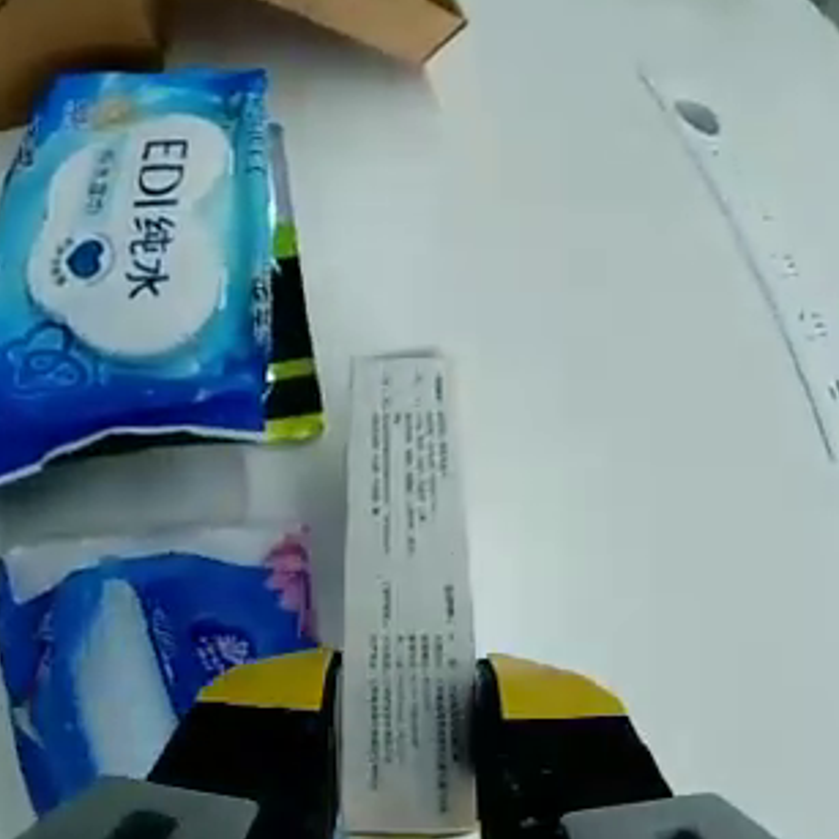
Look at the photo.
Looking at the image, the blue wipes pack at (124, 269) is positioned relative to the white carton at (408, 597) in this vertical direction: up.
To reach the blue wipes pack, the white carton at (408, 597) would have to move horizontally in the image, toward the left.
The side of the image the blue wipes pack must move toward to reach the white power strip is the right.
